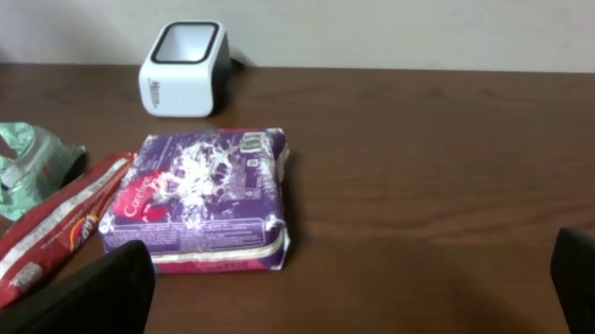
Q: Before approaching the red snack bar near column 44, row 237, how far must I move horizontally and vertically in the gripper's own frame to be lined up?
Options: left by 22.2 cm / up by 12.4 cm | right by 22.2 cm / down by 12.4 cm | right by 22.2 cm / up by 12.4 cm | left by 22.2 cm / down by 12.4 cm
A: left by 22.2 cm / down by 12.4 cm
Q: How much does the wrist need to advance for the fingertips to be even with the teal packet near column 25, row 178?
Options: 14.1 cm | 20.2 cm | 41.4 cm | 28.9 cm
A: 20.2 cm
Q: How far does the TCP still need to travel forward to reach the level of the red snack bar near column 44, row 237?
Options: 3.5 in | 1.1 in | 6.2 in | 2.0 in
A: 6.2 in
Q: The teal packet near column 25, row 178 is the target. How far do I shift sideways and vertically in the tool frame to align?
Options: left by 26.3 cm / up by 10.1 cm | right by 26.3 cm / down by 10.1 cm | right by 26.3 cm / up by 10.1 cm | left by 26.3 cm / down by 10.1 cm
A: left by 26.3 cm / down by 10.1 cm
